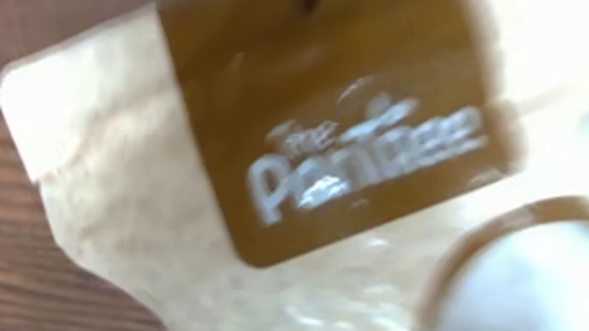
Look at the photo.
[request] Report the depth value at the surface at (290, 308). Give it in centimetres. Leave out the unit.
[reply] 16.6
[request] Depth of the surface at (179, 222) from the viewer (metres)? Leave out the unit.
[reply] 0.165
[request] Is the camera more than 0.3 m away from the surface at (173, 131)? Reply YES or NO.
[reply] NO
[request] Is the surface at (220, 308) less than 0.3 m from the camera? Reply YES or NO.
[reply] YES
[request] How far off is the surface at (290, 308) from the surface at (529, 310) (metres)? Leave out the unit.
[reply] 0.063
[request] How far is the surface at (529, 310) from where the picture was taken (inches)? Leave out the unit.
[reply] 6.5
